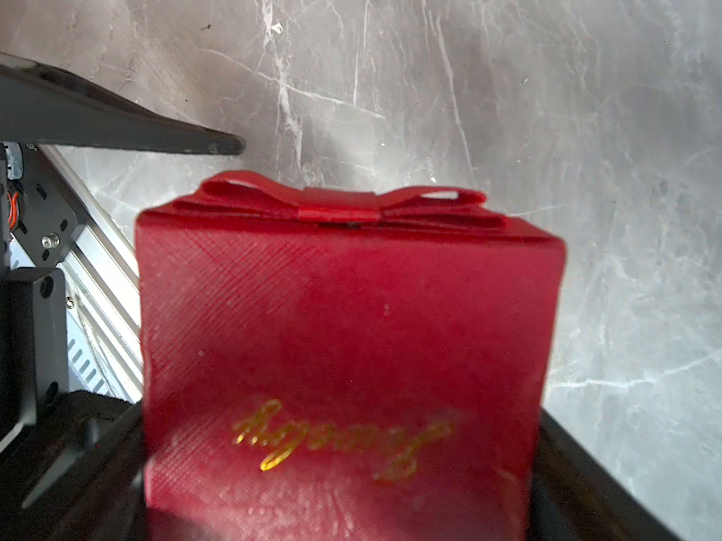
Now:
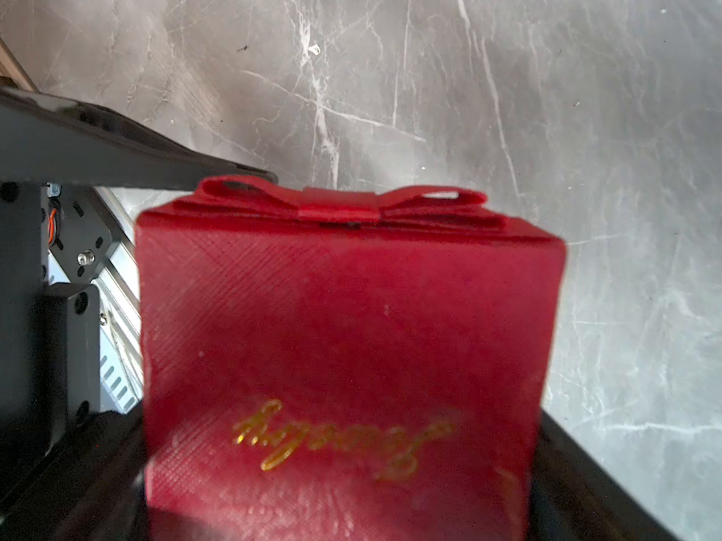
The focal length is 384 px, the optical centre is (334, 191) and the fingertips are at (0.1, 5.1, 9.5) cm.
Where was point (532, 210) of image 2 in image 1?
[484, 183]
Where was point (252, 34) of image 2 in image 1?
[215, 12]
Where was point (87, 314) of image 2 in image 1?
[53, 298]
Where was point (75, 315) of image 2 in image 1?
[41, 299]
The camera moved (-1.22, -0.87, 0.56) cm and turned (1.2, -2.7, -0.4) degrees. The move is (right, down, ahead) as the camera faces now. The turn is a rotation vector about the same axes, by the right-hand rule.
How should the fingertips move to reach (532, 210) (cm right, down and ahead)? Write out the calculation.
Same point in image 1: (484, 183)
Lens distortion: small
Corrected for the turn = (484, 183) rotated by (-1.2, 2.7, 0.4) degrees = (505, 192)
Shift in x = 505 - 532 = -27 px
Pixels from centre = 505 - 334 = 171 px
Depth = (focal length * move right - pixels from centre * move ahead) / shift = (384 * (-1.22) - 171 * 0.56) / (-27) = (-468.48 - 95.76) / (-27) = -564.24 / (-27) = 20.9 cm
Right of the camera = (x - centre x) * depth / focal length = (532 - 334) * 20.9 / 384 = 10.8 cm
Down from the camera = (y - centre y) * depth / focal length = (210 - 191) * 20.9 / 384 = 1.0 cm
Offset = (right, down, depth) - fingertips = (10.8, 1.0, 20.9) - (0.1, 5.1, 9.5) = (10.7, -4.1, 11.4) cm
If I closed now, would that point be between the fingertips? no
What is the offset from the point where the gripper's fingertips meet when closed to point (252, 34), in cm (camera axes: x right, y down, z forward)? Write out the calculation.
Same point in image 1: (215, 12)
Lens distortion: small
Corrected for the turn = (215, 12) rotated by (-1.2, 2.7, 0.4) degrees = (237, 23)
Shift in x = 237 - 252 = -15 px
Pixels from centre = 237 - 334 = -97 px
Depth = (focal length * move right - pixels from centre * move ahead) / shift = (384 * (-1.22) - (-97) * 0.56) / (-15) = (-468.48 - (-54.32)) / (-15) = -414.16 / (-15) = 27.6 cm
Right of the camera: about -5.9 cm
Down from the camera: about -10.5 cm
Offset = (right, down, depth) - fingertips = (-5.9, -10.5, 27.6) - (0.1, 5.1, 9.5) = (-6.0, -15.6, 18.1) cm
If I closed now, would that point be between the fingertips? no
